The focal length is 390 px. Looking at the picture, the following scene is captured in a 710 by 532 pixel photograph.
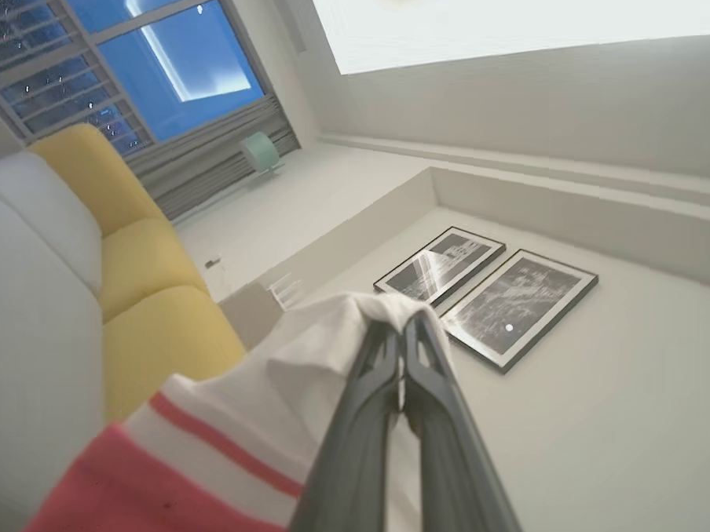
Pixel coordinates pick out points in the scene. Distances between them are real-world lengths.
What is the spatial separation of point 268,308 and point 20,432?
1214 millimetres

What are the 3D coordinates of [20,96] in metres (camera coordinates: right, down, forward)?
(-2.212, -1.122, 2.638)

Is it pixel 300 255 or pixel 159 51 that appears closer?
pixel 300 255

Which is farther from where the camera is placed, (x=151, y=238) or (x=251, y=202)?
(x=251, y=202)

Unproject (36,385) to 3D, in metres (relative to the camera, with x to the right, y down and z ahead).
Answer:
(-0.616, 0.232, 0.790)

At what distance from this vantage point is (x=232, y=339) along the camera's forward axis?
136.4 centimetres

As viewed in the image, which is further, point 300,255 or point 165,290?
point 300,255

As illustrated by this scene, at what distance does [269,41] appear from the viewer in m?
3.02

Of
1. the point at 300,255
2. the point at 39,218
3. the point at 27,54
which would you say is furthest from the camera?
the point at 27,54

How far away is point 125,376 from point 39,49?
2.65m

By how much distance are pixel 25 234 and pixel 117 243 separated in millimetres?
1093

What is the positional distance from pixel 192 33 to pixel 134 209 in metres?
1.59

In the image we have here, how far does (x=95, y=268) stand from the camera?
5.505 feet

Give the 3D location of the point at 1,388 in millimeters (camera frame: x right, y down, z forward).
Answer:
(-600, 209, 692)

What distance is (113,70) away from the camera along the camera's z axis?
2.84 meters

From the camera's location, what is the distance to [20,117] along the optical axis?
2.67m

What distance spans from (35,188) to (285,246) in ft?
3.54

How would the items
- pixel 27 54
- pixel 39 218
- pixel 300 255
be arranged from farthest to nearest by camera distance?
pixel 27 54 > pixel 300 255 > pixel 39 218

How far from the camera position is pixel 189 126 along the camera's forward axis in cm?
317.8

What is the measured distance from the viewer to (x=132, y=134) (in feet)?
9.86

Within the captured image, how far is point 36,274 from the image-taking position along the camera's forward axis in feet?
3.63

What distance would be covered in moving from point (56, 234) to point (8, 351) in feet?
3.09

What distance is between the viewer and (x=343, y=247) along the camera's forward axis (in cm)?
217.2
